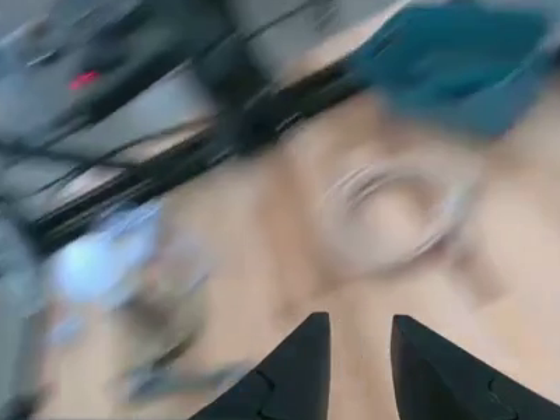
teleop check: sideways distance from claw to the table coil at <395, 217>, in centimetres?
right: 7.2 cm
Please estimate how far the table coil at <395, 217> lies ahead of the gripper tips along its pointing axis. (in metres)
0.382 m
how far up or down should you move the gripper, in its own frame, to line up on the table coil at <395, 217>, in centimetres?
down: 8.2 cm
